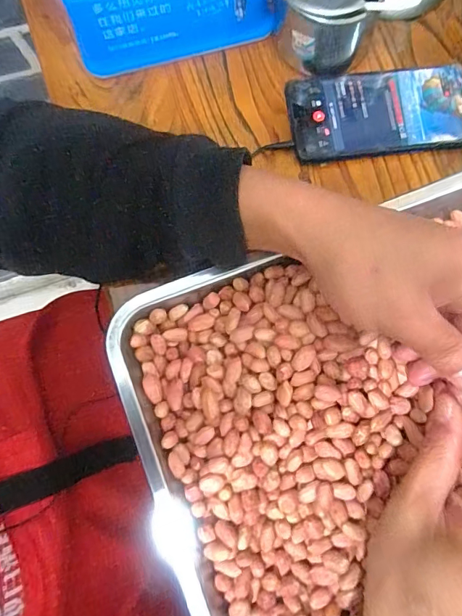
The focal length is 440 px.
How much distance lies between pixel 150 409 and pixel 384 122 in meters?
0.284

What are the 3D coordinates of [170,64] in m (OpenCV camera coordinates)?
(-0.048, -0.203, 0.363)

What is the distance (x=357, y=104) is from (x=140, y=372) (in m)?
0.268

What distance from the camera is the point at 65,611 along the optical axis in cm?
47.0

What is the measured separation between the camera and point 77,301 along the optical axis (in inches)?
23.57

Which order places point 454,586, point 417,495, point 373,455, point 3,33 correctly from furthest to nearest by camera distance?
point 3,33 > point 373,455 > point 417,495 > point 454,586

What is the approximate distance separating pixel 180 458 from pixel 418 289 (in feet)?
0.614

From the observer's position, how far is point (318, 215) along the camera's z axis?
0.744 feet

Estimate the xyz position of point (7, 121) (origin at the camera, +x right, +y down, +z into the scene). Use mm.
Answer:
(-134, -115, 279)

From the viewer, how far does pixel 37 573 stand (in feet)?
1.493

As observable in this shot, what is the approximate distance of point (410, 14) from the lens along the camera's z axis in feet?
1.184

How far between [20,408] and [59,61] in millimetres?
337

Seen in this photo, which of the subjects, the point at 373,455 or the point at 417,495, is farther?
the point at 373,455

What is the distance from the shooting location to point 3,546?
16.84 inches

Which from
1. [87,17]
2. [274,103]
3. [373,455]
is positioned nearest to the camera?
[373,455]

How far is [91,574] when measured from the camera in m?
0.482

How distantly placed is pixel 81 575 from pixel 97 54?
490mm

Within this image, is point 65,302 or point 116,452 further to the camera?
point 65,302

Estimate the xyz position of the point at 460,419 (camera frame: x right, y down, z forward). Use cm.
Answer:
(12.2, 5.8, 22.1)

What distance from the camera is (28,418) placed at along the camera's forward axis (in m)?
0.476

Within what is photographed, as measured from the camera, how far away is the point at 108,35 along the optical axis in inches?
13.01

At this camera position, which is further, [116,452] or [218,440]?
[116,452]

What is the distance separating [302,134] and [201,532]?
0.296m
